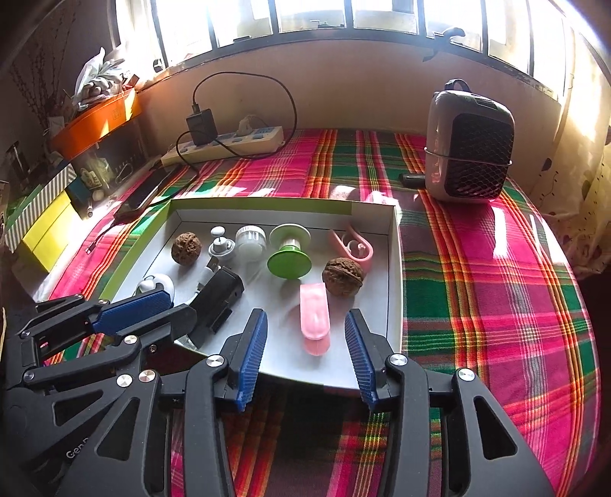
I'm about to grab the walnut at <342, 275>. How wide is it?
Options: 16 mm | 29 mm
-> 29 mm
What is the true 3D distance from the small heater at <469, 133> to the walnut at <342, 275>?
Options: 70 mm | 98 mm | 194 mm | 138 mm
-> 194 mm
